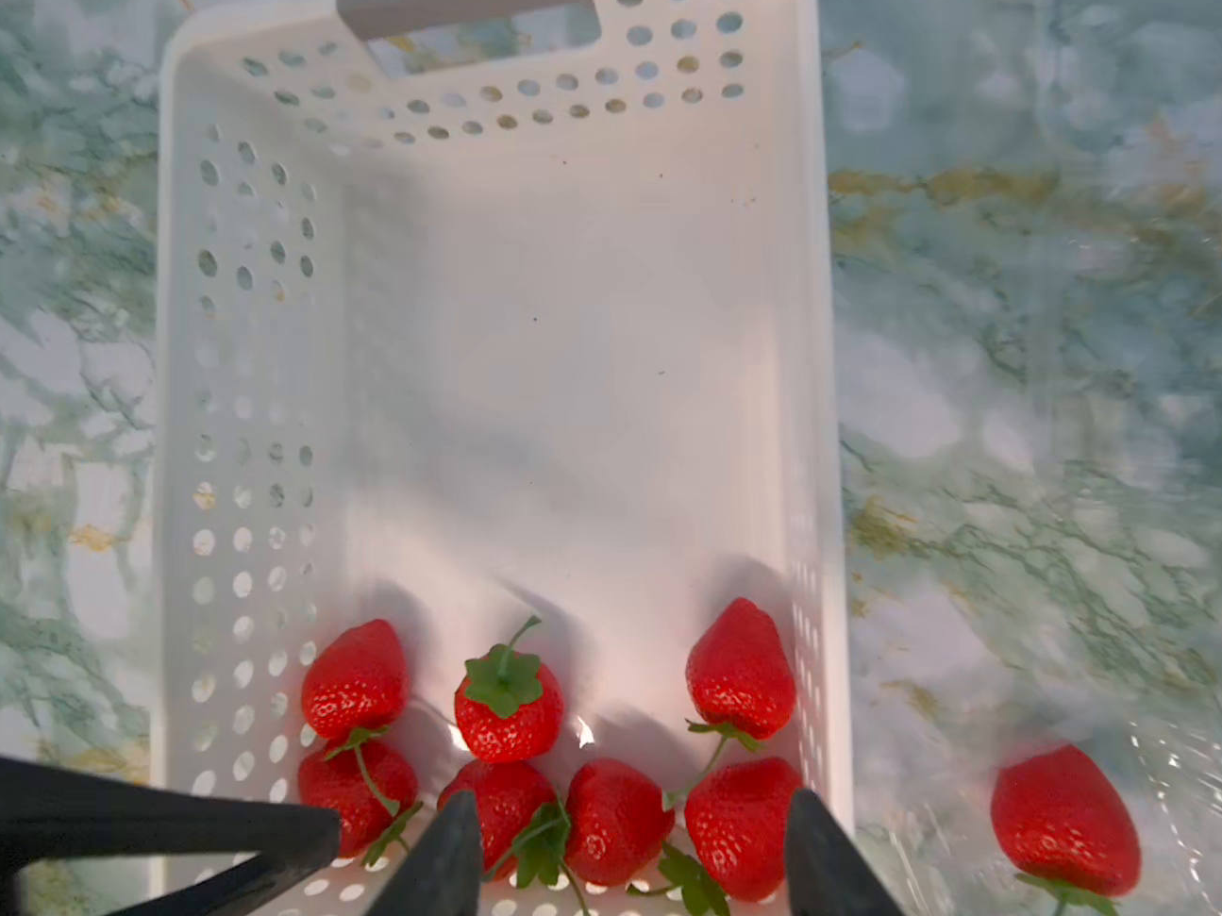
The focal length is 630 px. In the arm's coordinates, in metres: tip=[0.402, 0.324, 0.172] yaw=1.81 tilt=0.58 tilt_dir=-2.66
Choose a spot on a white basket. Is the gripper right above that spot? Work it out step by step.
White basket: pixel (500, 409)
Spot straight below the gripper: (675, 648)
Offset right in the image ≈ -0.074 m
Offset up in the image ≈ 0.091 m
Image right, in the arm's axes = (cos(yaw), sin(yaw)) = (cos(1.81), sin(1.81)) = (-0.237, 0.972)
Image up, in the arm's axes = (-sin(yaw), cos(yaw)) = (-0.972, -0.237)
Move = offset right · image right + offset up · image up = -0.074 · (-0.237, 0.972) + 0.091 · (-0.972, -0.237) = (-0.071, -0.093) m
Target = tip + move = (0.402, 0.324) + (-0.071, -0.093) = (0.331, 0.231) m
Distance to move = √((-0.071)² + (-0.093)²) = 0.117 m
Lined up (within 0.02 m)? 0.117 ≥ 0.02, so no
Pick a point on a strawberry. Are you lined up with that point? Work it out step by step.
Strawberry: pixel (1061, 814)
Spot straight below the gripper: (675, 648)
Offset right in the image ≈ 0.122 m
Offset up in the image ≈ -0.040 m
Image right, in the arm's axes = (cos(yaw), sin(yaw)) = (cos(1.81), sin(1.81)) = (-0.237, 0.972)
Image up, in the arm's axes = (-sin(yaw), cos(yaw)) = (-0.972, -0.237)
Move = offset right · image right + offset up · image up = 0.122 · (-0.237, 0.972) + (-0.040) · (-0.972, -0.237) = (0.010, 0.128) m
Target = tip + move = (0.402, 0.324) + (0.010, 0.128) = (0.412, 0.452) m
Distance to move = √(0.010² + 0.128²) = 0.128 m
Lined up (within 0.02 m)? 0.128 ≥ 0.02, so no
